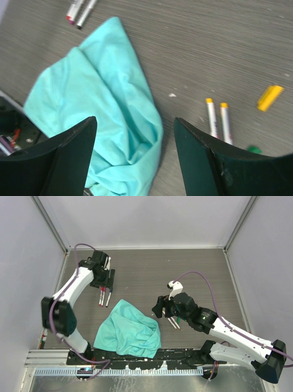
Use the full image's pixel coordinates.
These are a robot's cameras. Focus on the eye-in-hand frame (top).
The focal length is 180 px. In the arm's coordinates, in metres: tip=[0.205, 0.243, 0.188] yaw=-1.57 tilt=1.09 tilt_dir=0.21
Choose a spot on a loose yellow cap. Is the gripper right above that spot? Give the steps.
Loose yellow cap: at (270, 97)
Going straight down, the gripper lands at: (173, 126)
Gap right in the image ≈ 0.144 m
Gap up in the image ≈ 0.038 m
Image right, in the arm's axes = (cos(yaw), sin(yaw)) = (cos(-1.57), sin(-1.57)) = (0.001, -1.000)
Image up, in the arm's axes = (-sin(yaw), cos(yaw)) = (1.000, 0.001)
Move = gap right × image right + gap up × image up = 0.144 × (0.001, -1.000) + 0.038 × (1.000, 0.001) = (0.038, -0.144) m
Target = tip + move = (0.205, 0.243) + (0.038, -0.144) = (0.243, 0.099) m
Length of the move = √(0.038² + (-0.144)²) = 0.149 m
Lined up (within 0.02 m)? 0.149 ≥ 0.02, so no
